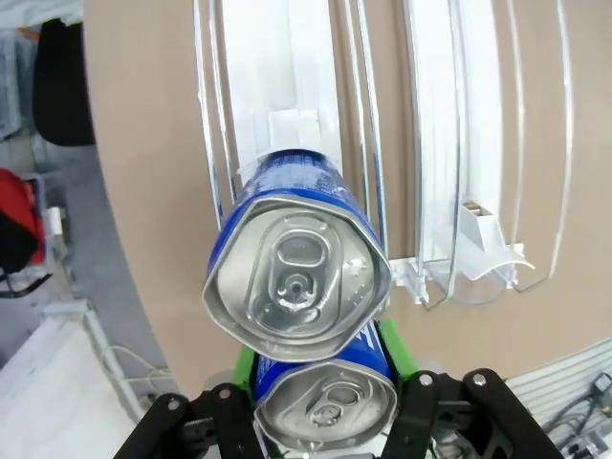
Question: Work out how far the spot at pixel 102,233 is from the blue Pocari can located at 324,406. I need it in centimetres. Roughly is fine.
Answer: 131 centimetres

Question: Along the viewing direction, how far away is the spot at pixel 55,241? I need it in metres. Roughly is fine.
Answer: 1.05 metres

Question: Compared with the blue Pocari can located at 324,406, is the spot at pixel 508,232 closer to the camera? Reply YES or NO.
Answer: NO

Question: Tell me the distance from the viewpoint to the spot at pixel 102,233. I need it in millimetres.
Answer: 1144 millimetres

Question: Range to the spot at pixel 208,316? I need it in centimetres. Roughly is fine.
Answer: 26 centimetres

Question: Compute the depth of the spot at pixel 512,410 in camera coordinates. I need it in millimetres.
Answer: 79 millimetres

